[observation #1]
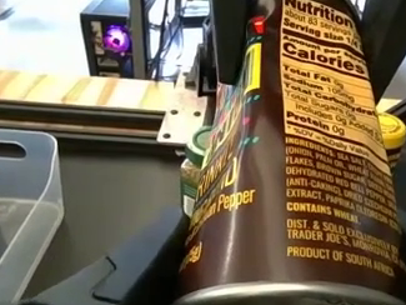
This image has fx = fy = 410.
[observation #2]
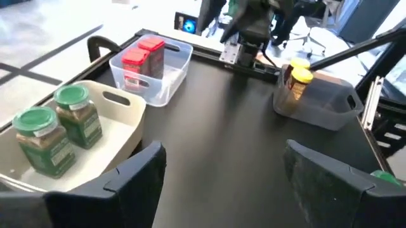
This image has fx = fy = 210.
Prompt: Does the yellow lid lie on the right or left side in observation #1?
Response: right

